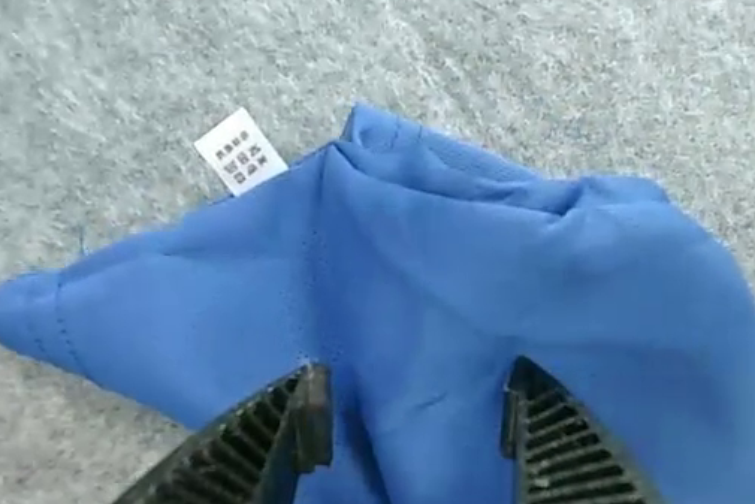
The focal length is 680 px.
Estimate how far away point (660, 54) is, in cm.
19.0
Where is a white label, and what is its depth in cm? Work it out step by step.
Position in the image: (242, 151)
Opposite edges: (217, 173), (265, 137)
Size in pixels = √((265 - 217)² + (173 - 137)²) = 60 px
True size ≈ 1.5 cm
Distance from the camera = focal length × true size / size in pixels = 680 × 1.5 / 60 = 17.0 cm
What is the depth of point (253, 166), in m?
0.167
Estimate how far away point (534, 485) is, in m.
0.094
